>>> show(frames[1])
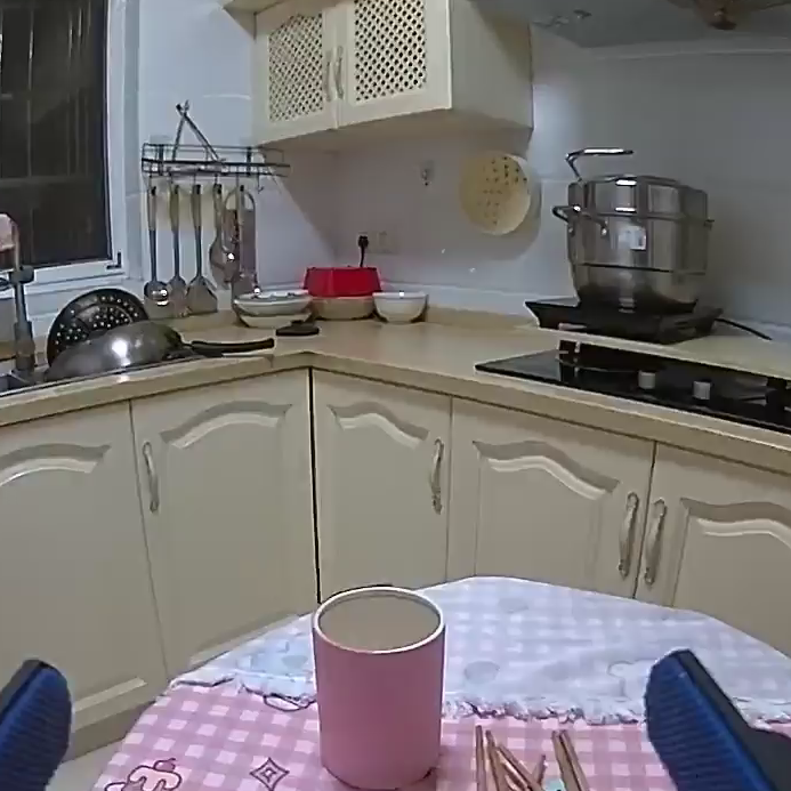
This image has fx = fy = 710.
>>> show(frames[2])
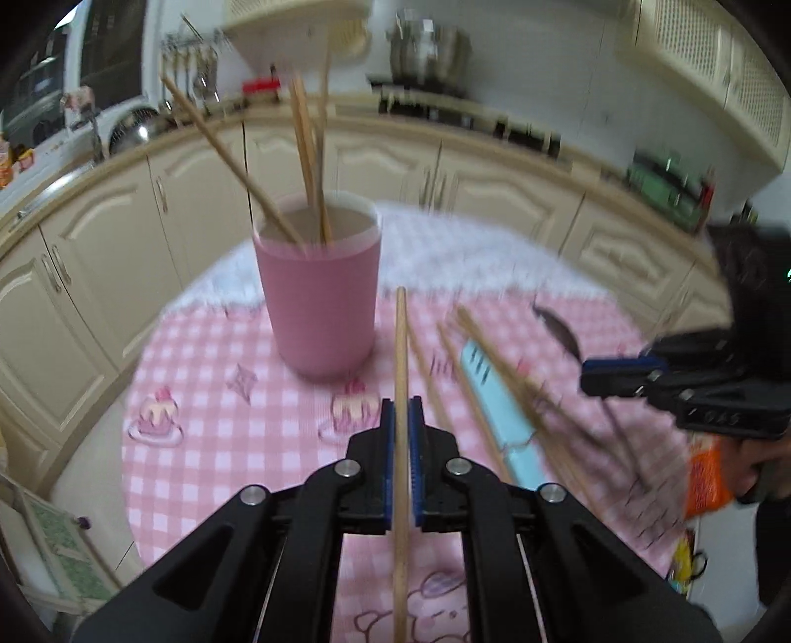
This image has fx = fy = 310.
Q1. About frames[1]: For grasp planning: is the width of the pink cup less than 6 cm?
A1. No

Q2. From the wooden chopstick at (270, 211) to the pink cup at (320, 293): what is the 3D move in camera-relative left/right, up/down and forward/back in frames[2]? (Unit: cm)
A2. 3.8 to the right, then 5.6 down, then 0.6 back

